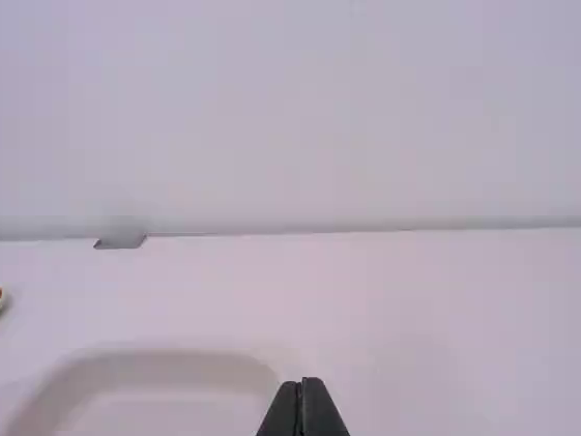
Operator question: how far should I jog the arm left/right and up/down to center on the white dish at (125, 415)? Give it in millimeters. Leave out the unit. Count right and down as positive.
-139, +179
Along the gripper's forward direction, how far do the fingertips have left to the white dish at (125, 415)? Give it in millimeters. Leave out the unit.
157
